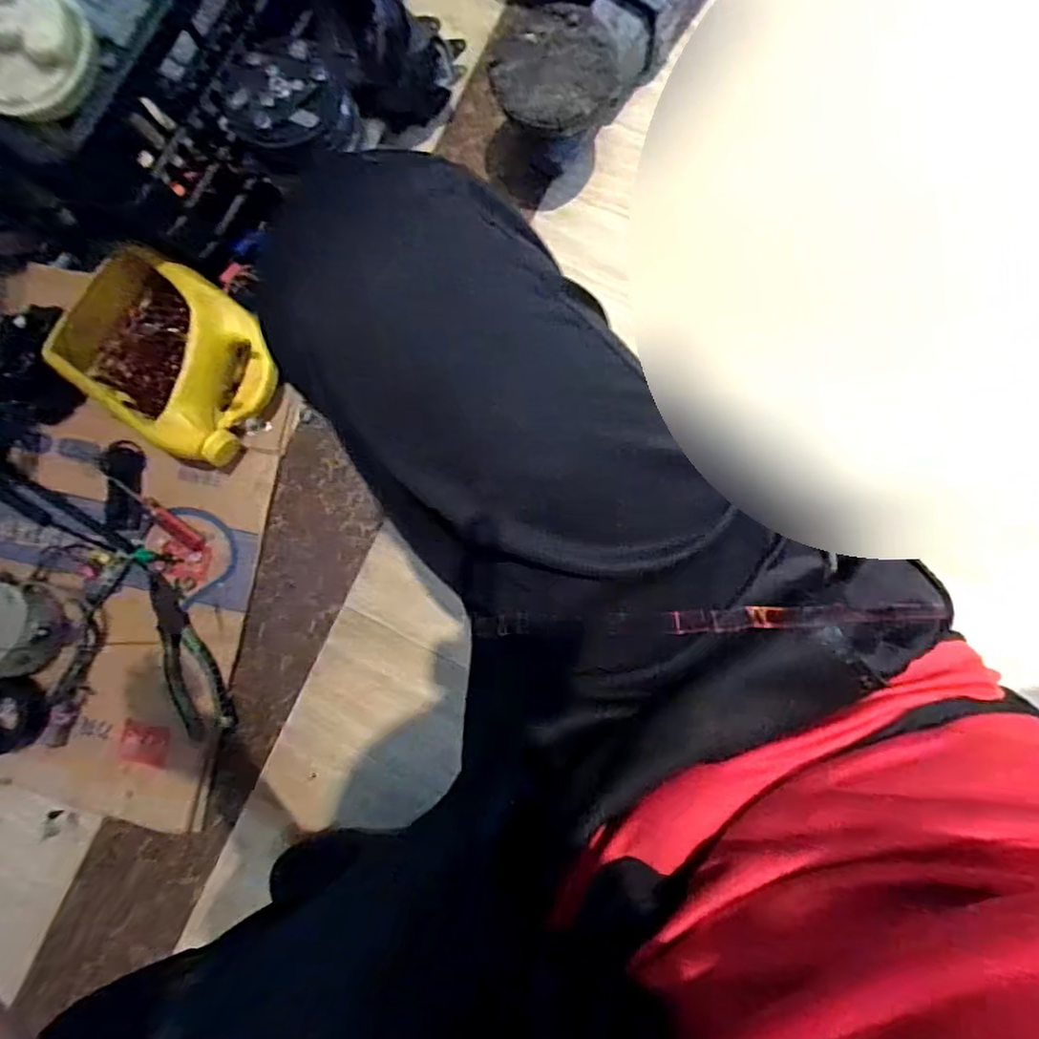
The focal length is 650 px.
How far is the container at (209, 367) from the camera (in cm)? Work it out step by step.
Edge pixels: (65, 310), (244, 448)
True span across the line of sight ≈ 27.7 cm
Apparent span = √((244 − 65)² + (448 − 310)²) = 226 px
Distance from the camera = focal length × true span / apparent span = 650 × 27.7 / 226 = 79.7 cm
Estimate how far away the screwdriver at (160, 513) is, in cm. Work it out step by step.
Edge pixels: (107, 475), (204, 550)
True span across the line of sight ≈ 14.9 cm
Apparent span = √((204 − 107)² + (550 − 475)²) = 123 px
Distance from the camera = focal length × true span / apparent span = 650 × 14.9 / 123 = 78.7 cm
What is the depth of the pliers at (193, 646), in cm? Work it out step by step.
Edge pixels: (156, 570), (221, 734)
True span across the line of sight ≈ 20.7 cm
Apparent span = √((221 − 156)² + (734 − 570)²) = 176 px
Distance from the camera = focal length × true span / apparent span = 650 × 20.7 / 176 = 76.4 cm
